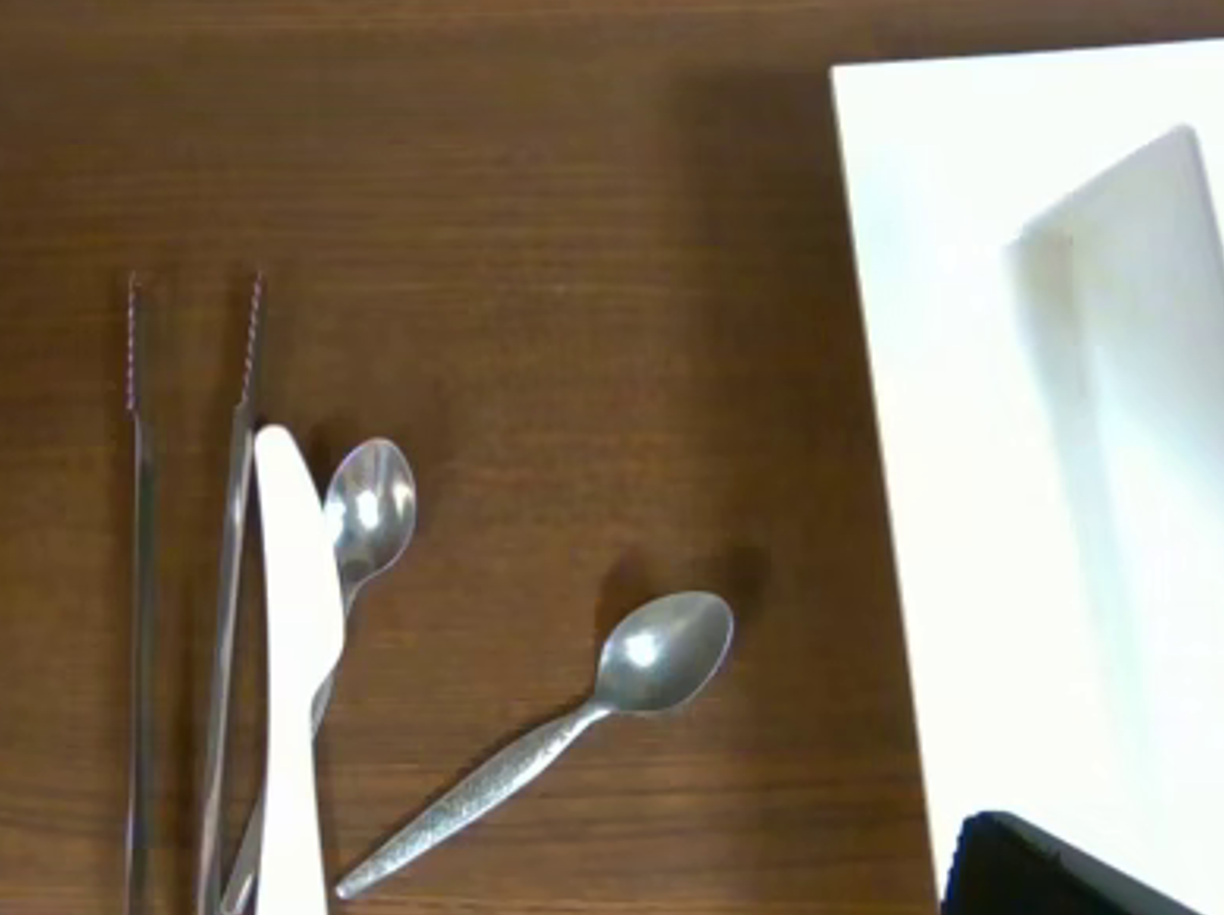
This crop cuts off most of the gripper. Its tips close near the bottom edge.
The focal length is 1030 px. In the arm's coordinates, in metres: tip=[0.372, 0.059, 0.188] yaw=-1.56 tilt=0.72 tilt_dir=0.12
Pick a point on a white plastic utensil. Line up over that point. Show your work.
White plastic utensil: pixel (303, 592)
Where the gripper would land: (533, 811)
Gap right in the picture ≈ -0.066 m
Gap up in the picture ≈ 0.062 m
Picture right, in the arm's axes = (cos(yaw), sin(yaw)) = (cos(-1.56), sin(-1.56)) = (0.011, -1.000)
Picture up, in the arm's axes = (-sin(yaw), cos(yaw)) = (1.000, 0.011)
Move = gap right × picture right + gap up × picture up = -0.066 × (0.011, -1.000) + 0.062 × (1.000, 0.011) = (0.061, 0.067) m
Target = tip + move = (0.372, 0.059) + (0.061, 0.067) = (0.433, 0.126) m
Distance to move = √(0.061² + 0.067²) = 0.091 m
Lined up already (within 0.02 m)? 0.091 ≥ 0.02, so no
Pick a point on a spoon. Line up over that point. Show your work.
Spoon: pixel (668, 639)
Where the gripper would land: (533, 811)
Gap right in the picture ≈ 0.038 m
Gap up in the picture ≈ 0.047 m
Picture right, in the arm's axes = (cos(yaw), sin(yaw)) = (cos(-1.56), sin(-1.56)) = (0.011, -1.000)
Picture up, in the arm's axes = (-sin(yaw), cos(yaw)) = (1.000, 0.011)
Move = gap right × picture right + gap up × picture up = 0.038 × (0.011, -1.000) + 0.047 × (1.000, 0.011) = (0.047, -0.037) m
Target = tip + move = (0.372, 0.059) + (0.047, -0.037) = (0.419, 0.022) m
Distance to move = √(0.047² + (-0.037)²) = 0.060 m
Lined up already (within 0.02 m)? 0.060 ≥ 0.02, so no
